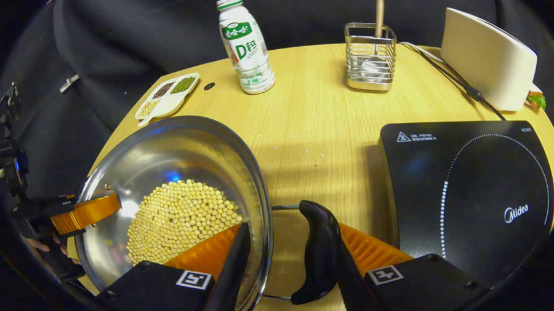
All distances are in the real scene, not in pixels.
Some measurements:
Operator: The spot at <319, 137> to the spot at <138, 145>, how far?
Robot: 0.260 m.
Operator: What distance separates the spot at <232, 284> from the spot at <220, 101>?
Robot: 0.375 m.
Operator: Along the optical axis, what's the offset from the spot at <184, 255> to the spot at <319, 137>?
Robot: 0.176 m.
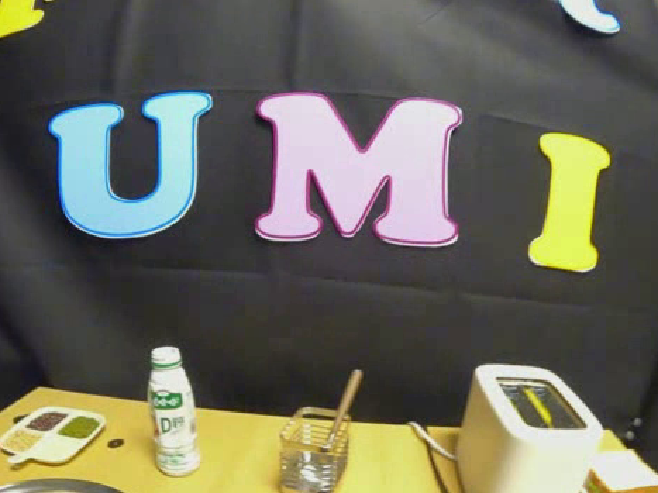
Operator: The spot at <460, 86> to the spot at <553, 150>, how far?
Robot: 0.245 m.
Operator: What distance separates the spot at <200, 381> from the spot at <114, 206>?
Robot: 0.465 m.
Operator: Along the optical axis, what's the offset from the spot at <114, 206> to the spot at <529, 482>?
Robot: -0.436 m.
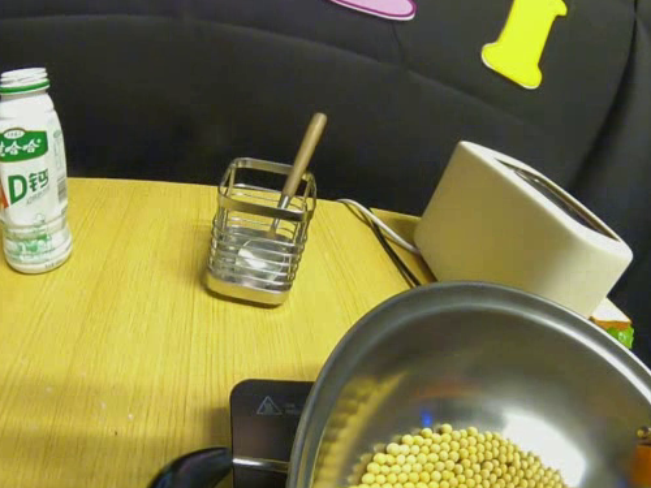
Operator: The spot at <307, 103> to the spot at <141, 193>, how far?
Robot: 0.292 m.
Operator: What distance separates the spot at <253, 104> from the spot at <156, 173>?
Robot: 0.187 m.
